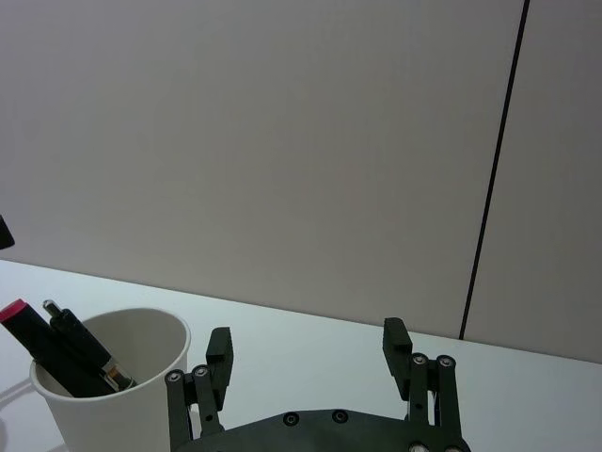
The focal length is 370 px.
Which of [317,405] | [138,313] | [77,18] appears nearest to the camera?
[138,313]

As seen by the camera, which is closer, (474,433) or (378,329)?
(474,433)

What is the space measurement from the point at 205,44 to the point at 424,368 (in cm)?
39.2

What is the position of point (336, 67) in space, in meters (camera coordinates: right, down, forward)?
(0.037, -0.156, 0.361)

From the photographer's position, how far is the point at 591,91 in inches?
11.91

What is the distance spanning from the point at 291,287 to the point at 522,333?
0.268m

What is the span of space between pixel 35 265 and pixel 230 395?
0.469 m

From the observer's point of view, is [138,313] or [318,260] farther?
[318,260]

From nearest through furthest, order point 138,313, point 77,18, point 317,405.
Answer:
point 138,313, point 317,405, point 77,18

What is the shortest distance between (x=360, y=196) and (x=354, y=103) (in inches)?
3.81

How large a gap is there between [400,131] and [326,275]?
0.189 meters

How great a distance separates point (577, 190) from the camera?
0.331m

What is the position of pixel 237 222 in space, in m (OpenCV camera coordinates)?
(-0.076, -0.005, 0.468)

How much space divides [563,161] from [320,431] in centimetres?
34.6

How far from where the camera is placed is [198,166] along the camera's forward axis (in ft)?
1.499

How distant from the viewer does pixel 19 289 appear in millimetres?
543

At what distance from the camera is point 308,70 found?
37.1 centimetres

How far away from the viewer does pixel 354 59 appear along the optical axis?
35.4 cm

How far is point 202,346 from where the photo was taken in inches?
17.16

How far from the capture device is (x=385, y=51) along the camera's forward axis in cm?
34.2

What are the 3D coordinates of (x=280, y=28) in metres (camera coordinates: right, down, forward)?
(-0.017, -0.196, 0.366)

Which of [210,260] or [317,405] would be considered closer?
[317,405]

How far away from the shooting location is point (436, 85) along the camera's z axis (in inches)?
13.29
